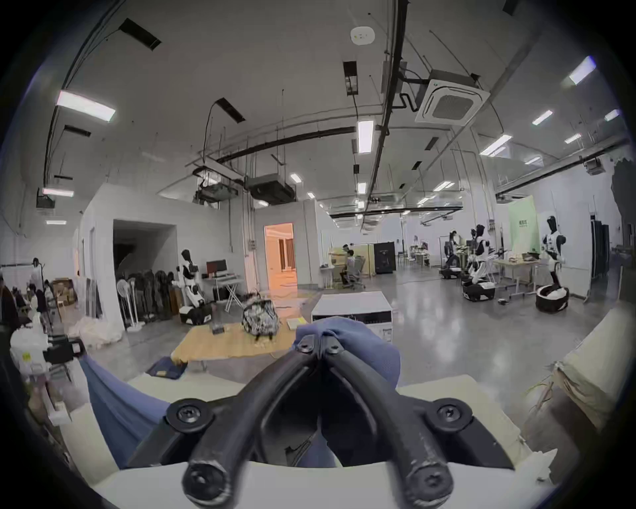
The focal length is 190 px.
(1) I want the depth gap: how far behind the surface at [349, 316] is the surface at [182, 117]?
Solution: about 2.18 m
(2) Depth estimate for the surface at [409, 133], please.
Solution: about 5.35 m
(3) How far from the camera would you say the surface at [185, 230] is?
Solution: about 4.49 m
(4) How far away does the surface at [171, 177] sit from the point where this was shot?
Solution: about 4.95 m
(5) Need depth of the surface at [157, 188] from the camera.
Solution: about 4.51 m
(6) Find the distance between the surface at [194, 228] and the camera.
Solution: about 4.81 m
